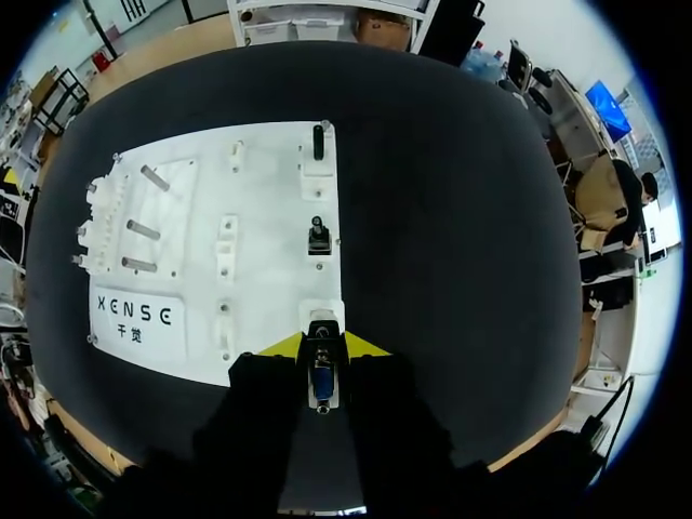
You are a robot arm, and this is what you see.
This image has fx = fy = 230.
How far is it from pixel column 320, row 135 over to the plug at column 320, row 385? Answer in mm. Roughly 158 millimetres
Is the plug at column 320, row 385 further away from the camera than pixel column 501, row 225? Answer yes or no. No
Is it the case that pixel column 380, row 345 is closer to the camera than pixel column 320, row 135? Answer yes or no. No
